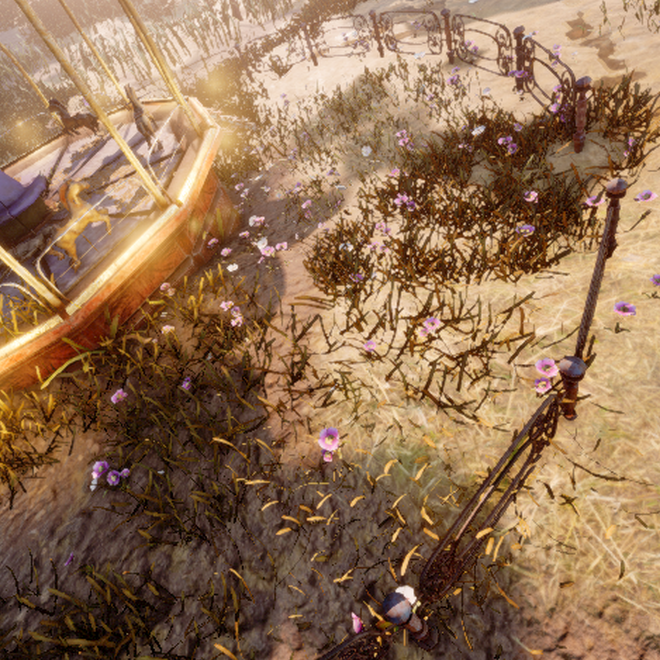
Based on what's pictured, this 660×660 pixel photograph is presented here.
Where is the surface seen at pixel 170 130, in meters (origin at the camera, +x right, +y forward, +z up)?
(-3.03, 8.05, 3.79)

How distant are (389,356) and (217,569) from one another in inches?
93.4

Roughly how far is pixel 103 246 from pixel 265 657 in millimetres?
5234

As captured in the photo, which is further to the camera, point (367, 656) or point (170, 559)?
point (170, 559)

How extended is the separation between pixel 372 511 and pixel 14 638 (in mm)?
3170

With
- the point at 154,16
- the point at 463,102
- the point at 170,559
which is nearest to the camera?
the point at 170,559

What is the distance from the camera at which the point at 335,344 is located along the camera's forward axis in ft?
13.9

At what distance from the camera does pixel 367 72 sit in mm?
9229

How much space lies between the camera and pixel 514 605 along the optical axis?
10.8 ft

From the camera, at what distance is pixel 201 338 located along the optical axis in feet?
17.6

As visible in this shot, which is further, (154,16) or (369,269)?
(154,16)

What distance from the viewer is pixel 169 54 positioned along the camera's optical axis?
14.3 meters

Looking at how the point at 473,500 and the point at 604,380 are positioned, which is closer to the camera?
the point at 473,500

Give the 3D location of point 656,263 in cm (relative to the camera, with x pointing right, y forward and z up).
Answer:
(314, 469, 66)

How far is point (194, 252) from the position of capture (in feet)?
22.4

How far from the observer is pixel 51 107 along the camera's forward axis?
877 centimetres

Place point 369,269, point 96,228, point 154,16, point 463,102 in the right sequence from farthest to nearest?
point 154,16
point 463,102
point 96,228
point 369,269

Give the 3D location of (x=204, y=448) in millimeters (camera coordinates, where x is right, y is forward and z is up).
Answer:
(-1279, 4493, -1177)

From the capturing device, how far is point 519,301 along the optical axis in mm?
4346

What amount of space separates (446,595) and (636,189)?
478 cm

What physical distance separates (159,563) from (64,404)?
292 centimetres

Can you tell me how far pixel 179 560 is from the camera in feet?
12.7

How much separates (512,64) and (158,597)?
364 inches
